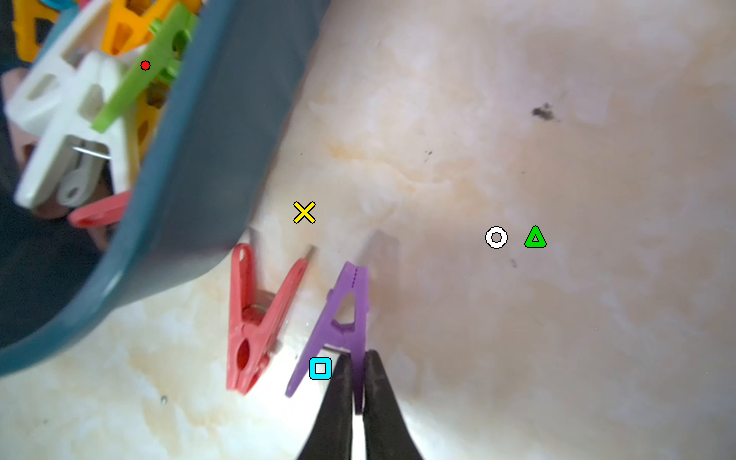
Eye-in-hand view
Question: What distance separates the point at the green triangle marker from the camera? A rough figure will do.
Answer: 106 mm

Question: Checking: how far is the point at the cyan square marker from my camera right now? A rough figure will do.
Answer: 113 mm

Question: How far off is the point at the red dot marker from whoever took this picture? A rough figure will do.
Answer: 91 mm

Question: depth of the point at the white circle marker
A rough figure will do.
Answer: 108 mm

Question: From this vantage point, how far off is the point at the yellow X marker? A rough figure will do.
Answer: 116 mm

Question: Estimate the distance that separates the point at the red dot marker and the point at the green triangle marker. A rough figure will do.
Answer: 160 mm

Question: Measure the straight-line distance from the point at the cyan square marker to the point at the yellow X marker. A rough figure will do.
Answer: 64 mm

